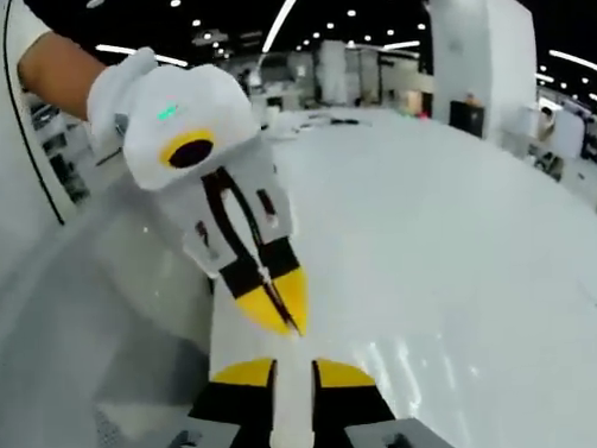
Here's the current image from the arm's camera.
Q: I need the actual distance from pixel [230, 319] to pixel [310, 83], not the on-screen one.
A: Approx. 416.4 centimeters.
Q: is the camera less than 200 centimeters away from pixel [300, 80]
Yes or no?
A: No.
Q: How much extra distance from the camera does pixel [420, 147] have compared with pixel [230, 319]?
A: Approx. 50.1 centimeters.
